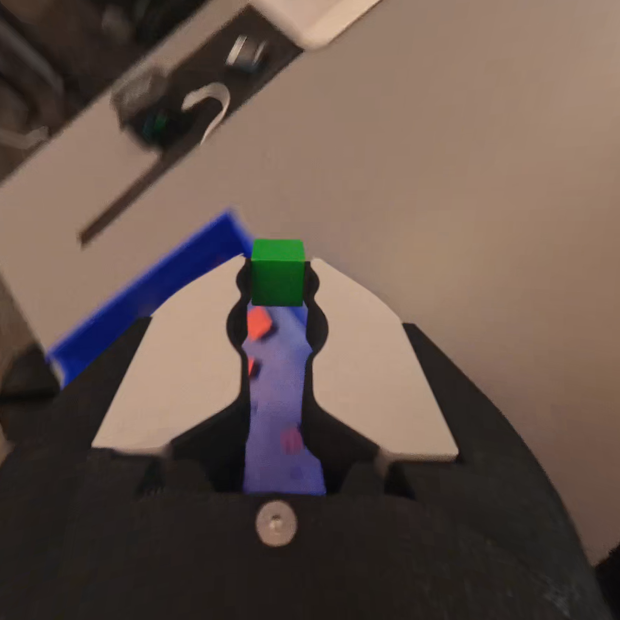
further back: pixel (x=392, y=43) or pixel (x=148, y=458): pixel (x=392, y=43)
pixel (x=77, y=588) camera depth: 0.043 metres
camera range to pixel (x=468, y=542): 0.053 metres
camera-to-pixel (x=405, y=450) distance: 0.067 metres
